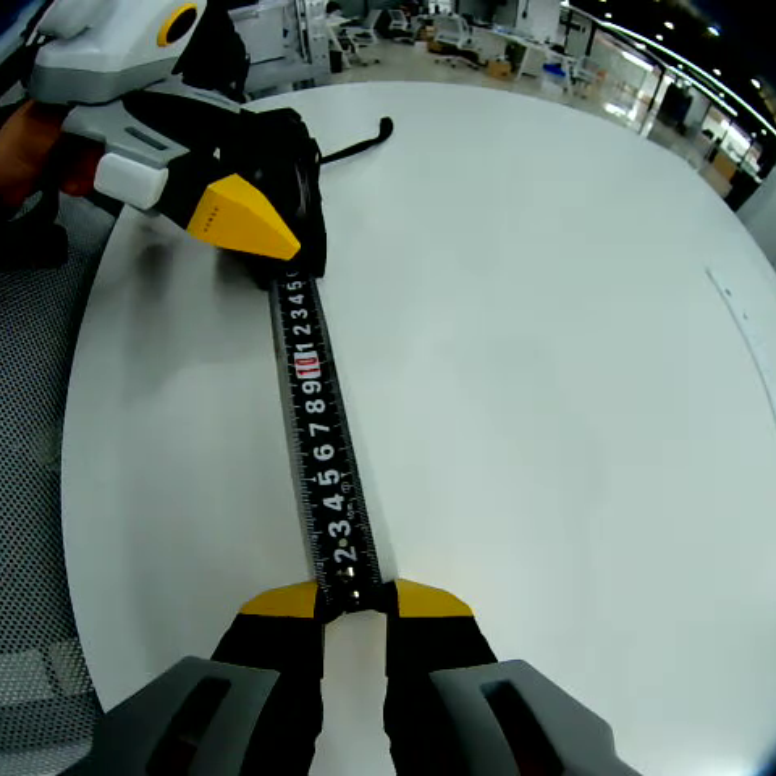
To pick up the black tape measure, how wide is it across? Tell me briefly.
A grasp on the black tape measure requires a jaw opening of about 2.2 cm.

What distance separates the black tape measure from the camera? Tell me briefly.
The distance from the camera to the black tape measure is 11.8 cm.

